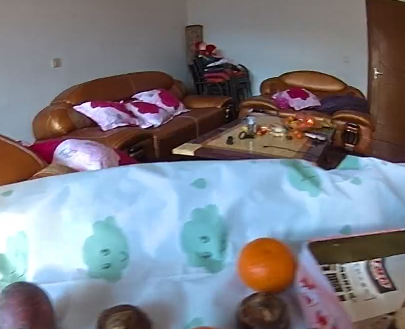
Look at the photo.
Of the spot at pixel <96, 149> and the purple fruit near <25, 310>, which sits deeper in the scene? the spot at pixel <96, 149>
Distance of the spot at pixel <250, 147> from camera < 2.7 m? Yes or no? yes
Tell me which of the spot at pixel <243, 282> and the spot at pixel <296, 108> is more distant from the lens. the spot at pixel <296, 108>
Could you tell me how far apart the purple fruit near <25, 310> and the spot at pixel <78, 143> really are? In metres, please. 1.3 m
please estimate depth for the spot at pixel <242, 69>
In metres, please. 4.2 m
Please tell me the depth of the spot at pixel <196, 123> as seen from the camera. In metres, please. 2.9 m
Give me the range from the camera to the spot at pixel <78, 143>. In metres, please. 1.3 m
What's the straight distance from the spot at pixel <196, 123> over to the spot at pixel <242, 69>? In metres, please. 1.7 m
